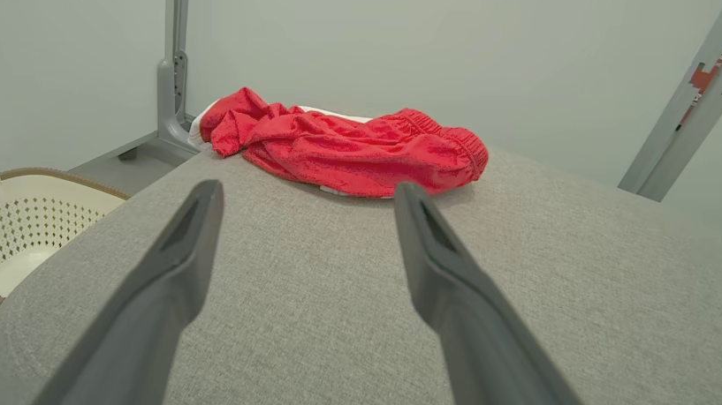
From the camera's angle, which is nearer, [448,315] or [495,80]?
[448,315]

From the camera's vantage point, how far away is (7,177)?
1.894 feet

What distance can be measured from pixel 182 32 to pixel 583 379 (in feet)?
3.275

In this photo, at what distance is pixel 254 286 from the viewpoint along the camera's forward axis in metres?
0.272

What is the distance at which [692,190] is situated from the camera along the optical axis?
815 millimetres

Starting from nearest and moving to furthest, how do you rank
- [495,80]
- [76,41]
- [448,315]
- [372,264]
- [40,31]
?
1. [448,315]
2. [372,264]
3. [40,31]
4. [76,41]
5. [495,80]

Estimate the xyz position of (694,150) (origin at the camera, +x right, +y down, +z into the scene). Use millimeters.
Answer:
(551, -89, 786)

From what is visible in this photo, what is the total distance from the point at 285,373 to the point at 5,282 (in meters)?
0.610

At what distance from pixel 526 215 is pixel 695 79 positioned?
545 millimetres

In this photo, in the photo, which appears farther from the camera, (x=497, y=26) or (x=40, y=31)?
(x=497, y=26)

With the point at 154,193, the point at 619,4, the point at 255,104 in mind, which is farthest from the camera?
the point at 619,4

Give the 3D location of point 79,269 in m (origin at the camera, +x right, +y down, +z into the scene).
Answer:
(-0.180, 0.044, 0.257)

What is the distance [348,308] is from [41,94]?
655 mm

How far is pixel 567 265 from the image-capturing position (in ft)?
1.185

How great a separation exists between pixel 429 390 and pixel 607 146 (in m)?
0.724

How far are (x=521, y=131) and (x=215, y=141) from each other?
0.631 metres

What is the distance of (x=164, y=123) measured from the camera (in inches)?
36.44

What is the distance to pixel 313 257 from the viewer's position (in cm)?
30.3

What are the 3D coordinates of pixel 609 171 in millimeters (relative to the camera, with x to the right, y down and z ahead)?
(440, -58, 838)

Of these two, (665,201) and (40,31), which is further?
(665,201)

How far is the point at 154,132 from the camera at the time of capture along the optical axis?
3.056 ft

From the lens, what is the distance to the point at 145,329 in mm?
65

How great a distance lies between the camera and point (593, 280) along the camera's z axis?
1.157 ft
